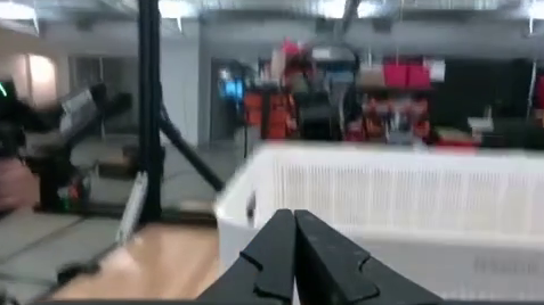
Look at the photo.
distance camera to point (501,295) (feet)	0.5
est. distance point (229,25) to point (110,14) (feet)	4.7
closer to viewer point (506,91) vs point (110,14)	point (506,91)
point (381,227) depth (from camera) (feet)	1.4
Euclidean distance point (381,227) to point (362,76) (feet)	5.9
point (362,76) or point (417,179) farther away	point (362,76)
